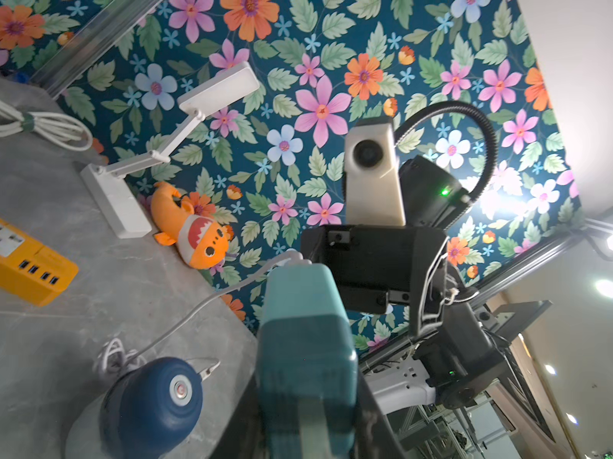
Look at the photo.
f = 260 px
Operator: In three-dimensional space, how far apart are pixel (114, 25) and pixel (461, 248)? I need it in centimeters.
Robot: About 97.5 centimeters apart.
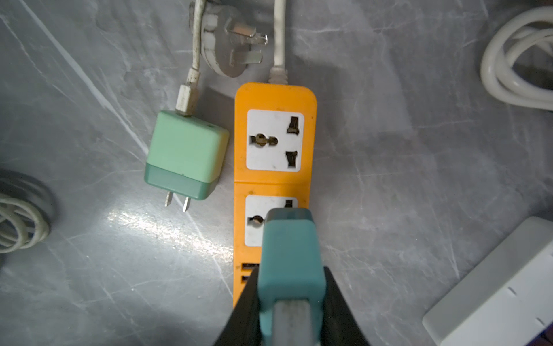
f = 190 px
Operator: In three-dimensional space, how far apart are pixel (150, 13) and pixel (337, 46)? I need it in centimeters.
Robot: About 13.0 centimeters apart.
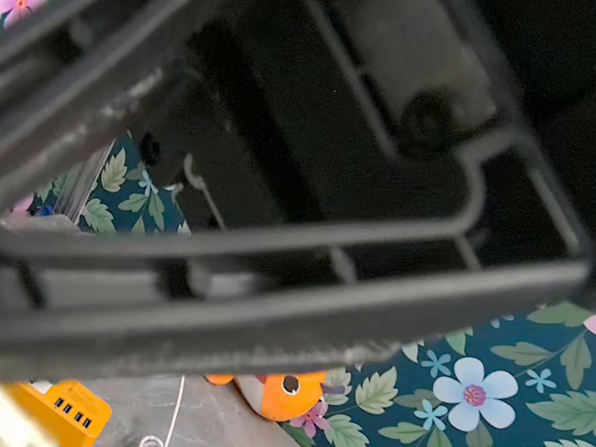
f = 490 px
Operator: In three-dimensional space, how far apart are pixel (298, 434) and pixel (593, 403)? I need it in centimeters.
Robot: About 35.3 centimeters apart.
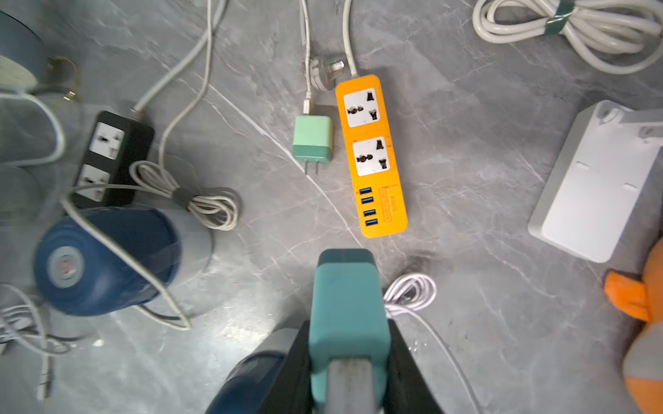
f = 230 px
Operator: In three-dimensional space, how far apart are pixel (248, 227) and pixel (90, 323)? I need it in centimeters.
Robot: About 24.7 centimeters apart.
